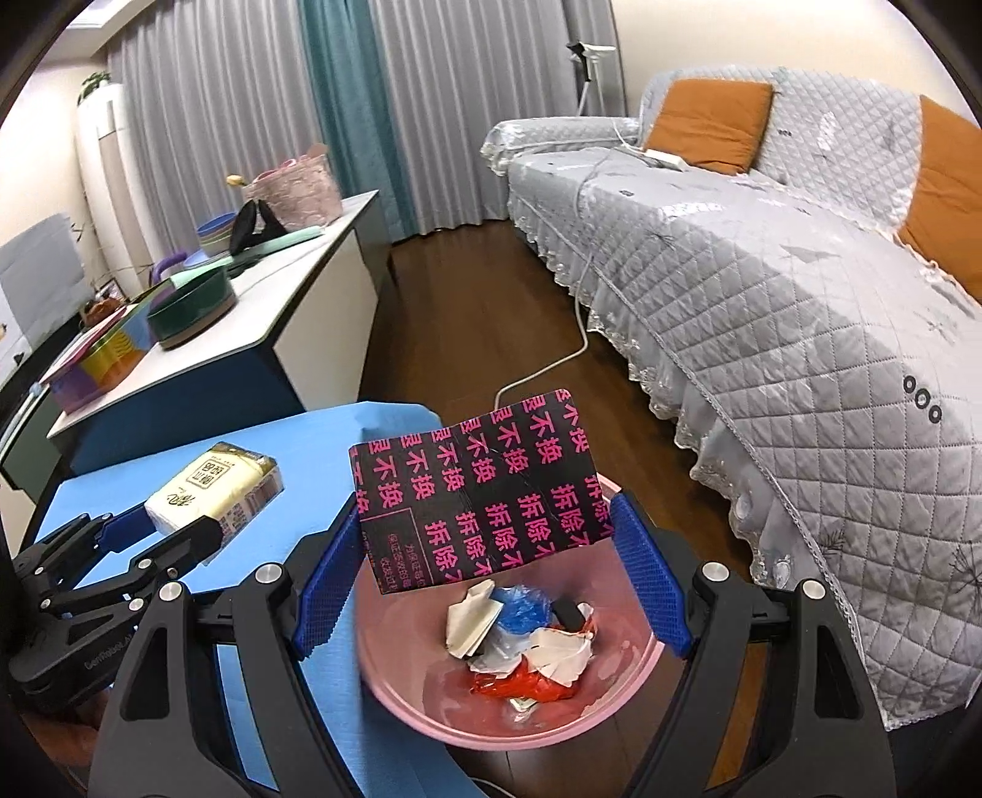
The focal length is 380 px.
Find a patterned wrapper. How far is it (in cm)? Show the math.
Position in the image: (496, 491)
Endpoints: (458, 424), (498, 571)
Span in the image = √((498 − 458)² + (571 − 424)²) = 152 px
Physical span ≈ 4.6 cm
Depth = focal length × physical span ÷ span in the image = 380 × 4.6 ÷ 152 = 11.5 cm
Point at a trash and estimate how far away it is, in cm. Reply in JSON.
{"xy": [468, 619], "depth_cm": 38.7}
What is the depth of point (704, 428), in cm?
49.8
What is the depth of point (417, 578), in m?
0.10
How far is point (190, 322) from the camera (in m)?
0.37
